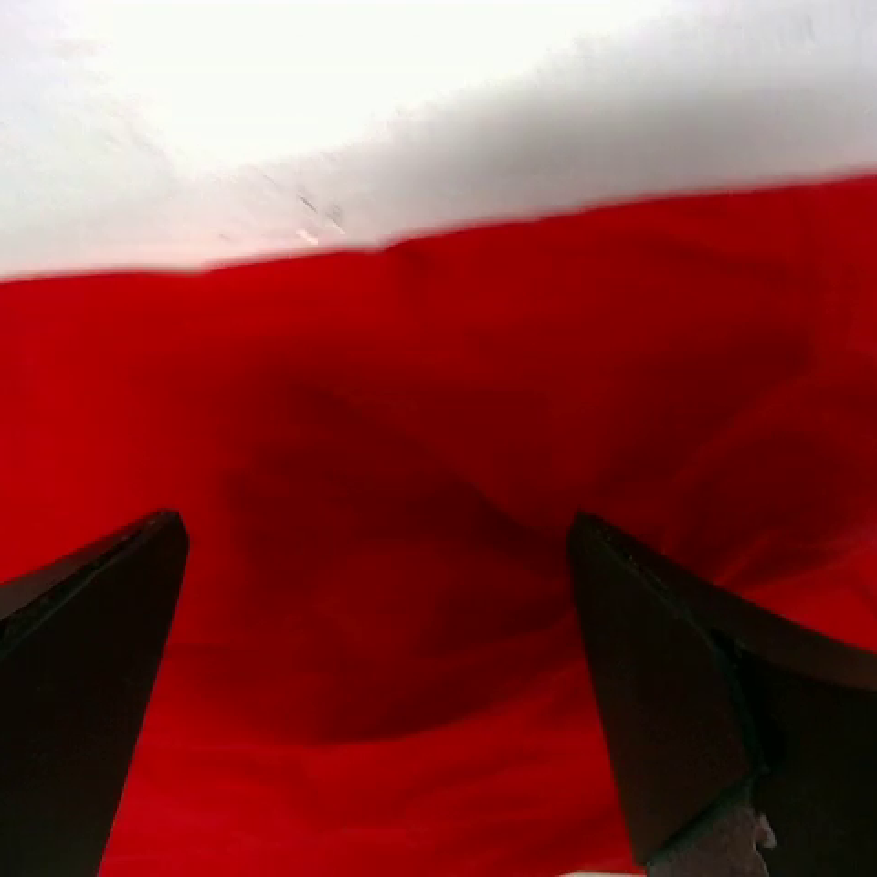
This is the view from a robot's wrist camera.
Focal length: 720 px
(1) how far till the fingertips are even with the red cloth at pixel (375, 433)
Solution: 2.4 cm.
